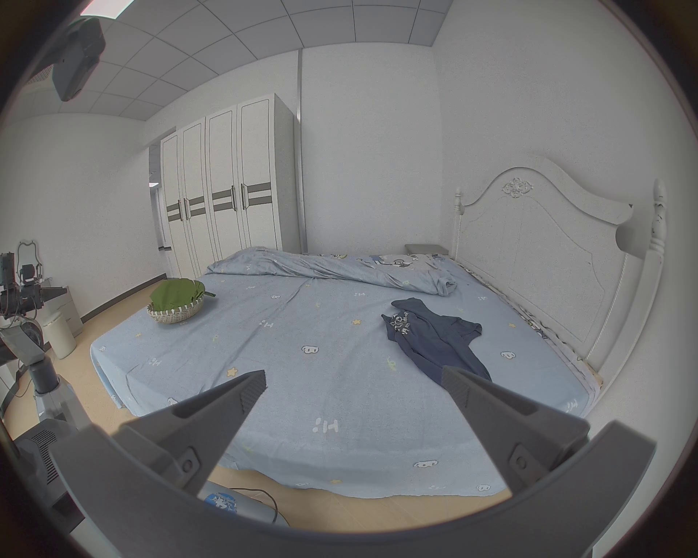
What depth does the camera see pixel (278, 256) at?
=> From the lens, pixel (278, 256) is about 1.32 m away.
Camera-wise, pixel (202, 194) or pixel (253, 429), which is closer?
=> Between pixel (253, 429) and pixel (202, 194), the nearer to the camera turns out to be pixel (253, 429).
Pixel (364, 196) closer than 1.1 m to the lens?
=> no
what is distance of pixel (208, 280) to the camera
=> Pixel (208, 280) sits 1.12 m from the camera.
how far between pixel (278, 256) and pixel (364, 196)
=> The vector from pixel (278, 256) to pixel (364, 196) has a length of 1.16 m.
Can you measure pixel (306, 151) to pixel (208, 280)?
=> The real-world distance between pixel (306, 151) and pixel (208, 280) is approximately 1.64 m.
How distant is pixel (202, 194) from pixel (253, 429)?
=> The distance of pixel (253, 429) from pixel (202, 194) is about 2.15 m.
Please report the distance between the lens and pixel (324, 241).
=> The z-distance from the camera to pixel (324, 241) is 2.15 m.
